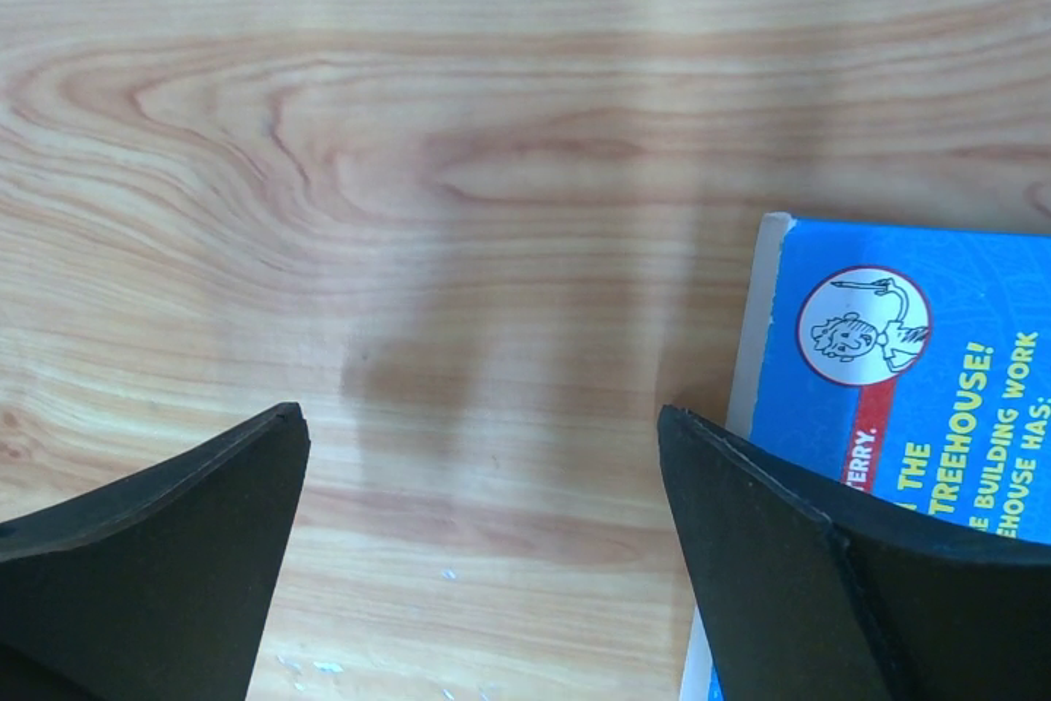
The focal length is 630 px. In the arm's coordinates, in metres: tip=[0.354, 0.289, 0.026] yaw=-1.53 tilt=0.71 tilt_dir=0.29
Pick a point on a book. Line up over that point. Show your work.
Book: pixel (923, 378)
Where the gripper would land: (476, 408)
Error right in the picture ≈ 0.095 m
Error up in the picture ≈ 0.015 m
Picture right, in the arm's axes = (cos(yaw), sin(yaw)) = (cos(-1.53), sin(-1.53)) = (0.041, -0.999)
Picture up, in the arm's axes = (-sin(yaw), cos(yaw)) = (0.999, 0.041)
Move = error right × picture right + error up × picture up = 0.095 × (0.041, -0.999) + 0.015 × (0.999, 0.041) = (0.019, -0.094) m
Goal = tip + move = (0.354, 0.289) + (0.019, -0.094) = (0.373, 0.195) m
Distance to move = √(0.019² + (-0.094)²) = 0.096 m
Already lined up (within 0.02 m)? 0.096 ≥ 0.02, so no
